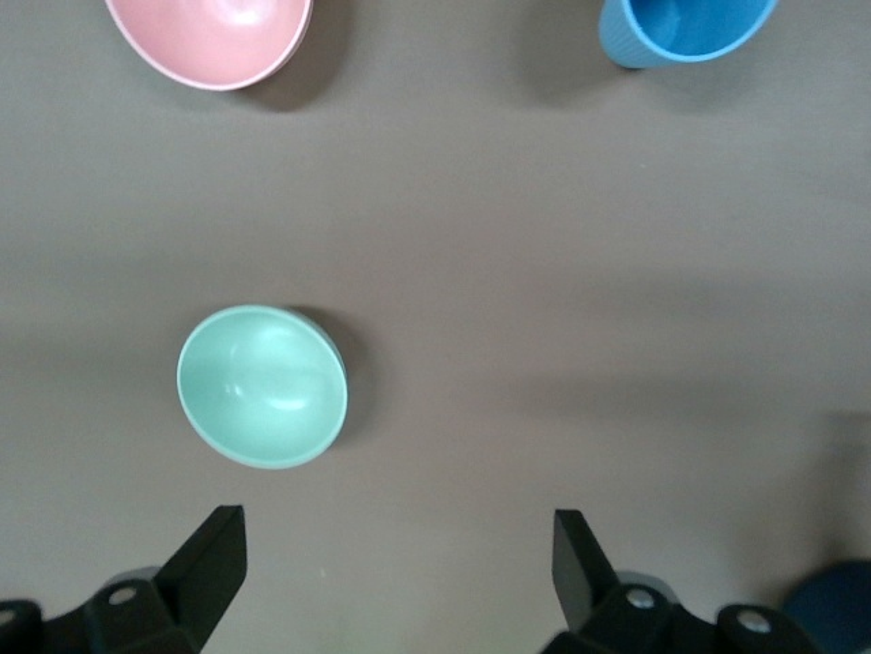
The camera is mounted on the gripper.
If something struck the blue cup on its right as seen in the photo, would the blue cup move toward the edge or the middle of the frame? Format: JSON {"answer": "the middle"}
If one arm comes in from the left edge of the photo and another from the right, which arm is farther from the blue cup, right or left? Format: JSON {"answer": "left"}
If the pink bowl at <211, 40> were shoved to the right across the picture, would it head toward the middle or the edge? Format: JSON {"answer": "the middle"}
